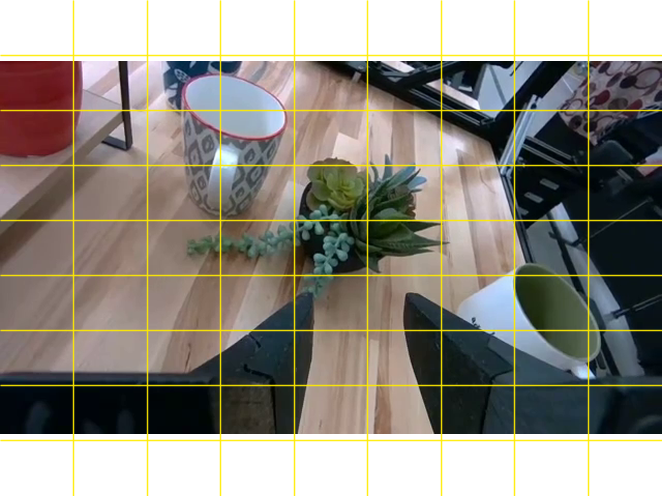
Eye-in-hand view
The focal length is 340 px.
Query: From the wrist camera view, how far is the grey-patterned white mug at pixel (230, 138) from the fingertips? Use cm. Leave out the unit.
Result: 19.2
